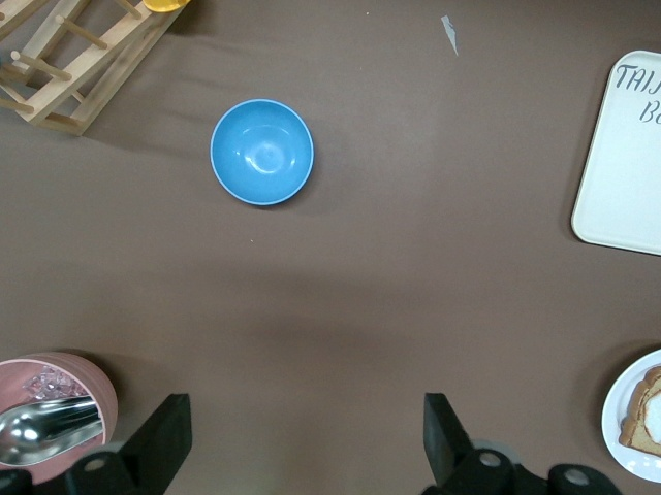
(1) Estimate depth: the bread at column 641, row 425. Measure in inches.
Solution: 23.2 in
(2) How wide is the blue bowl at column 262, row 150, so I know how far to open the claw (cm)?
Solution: 13.2 cm
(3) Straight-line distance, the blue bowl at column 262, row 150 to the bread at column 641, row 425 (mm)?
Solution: 685 mm
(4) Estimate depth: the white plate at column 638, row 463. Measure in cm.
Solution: 61.2 cm
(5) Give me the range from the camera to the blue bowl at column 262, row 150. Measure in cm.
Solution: 55.1 cm
